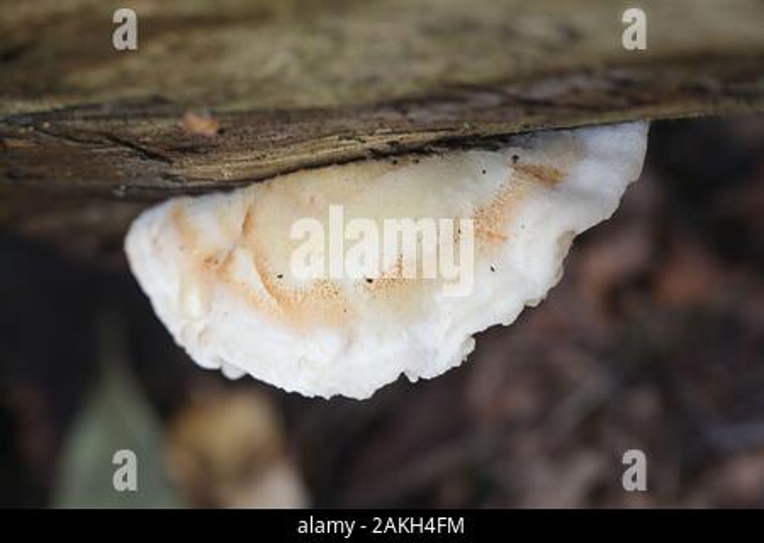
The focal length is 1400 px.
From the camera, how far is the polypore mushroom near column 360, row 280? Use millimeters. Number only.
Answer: 179
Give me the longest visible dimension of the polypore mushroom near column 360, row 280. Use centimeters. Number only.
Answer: 6.4
